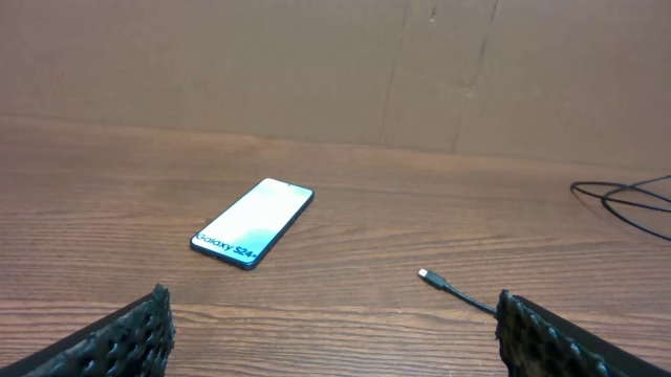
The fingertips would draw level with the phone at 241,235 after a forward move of 0.229 m.
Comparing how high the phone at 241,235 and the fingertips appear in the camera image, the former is higher.
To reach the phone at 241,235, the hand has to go left.
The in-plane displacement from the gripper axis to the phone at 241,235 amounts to 0.099 m left and 0.128 m down.
